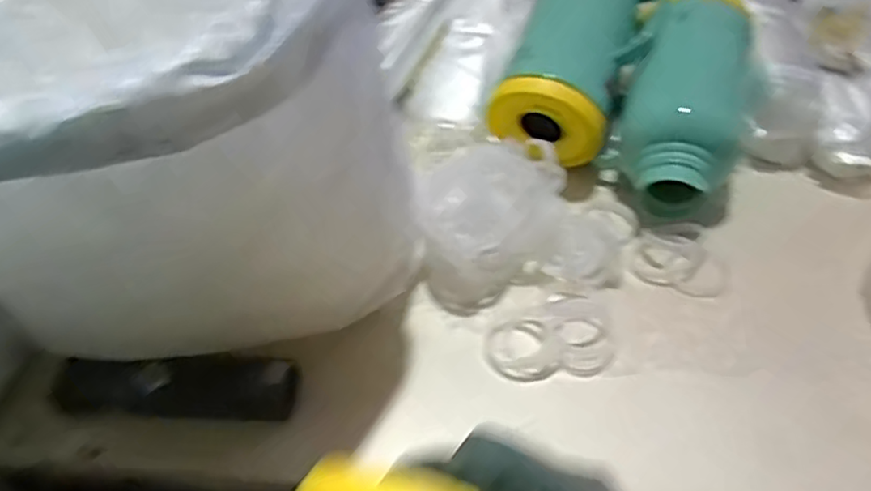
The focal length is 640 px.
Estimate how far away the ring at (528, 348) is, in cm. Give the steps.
Endpoints: (484, 348), (562, 348)
Actual span ≈ 7.4 cm
Span in pixels = 562 - 484 = 78 px
Distance from the camera = focal length × actual span / span in pixels = 640 × 7.4 / 78 = 60.7 cm
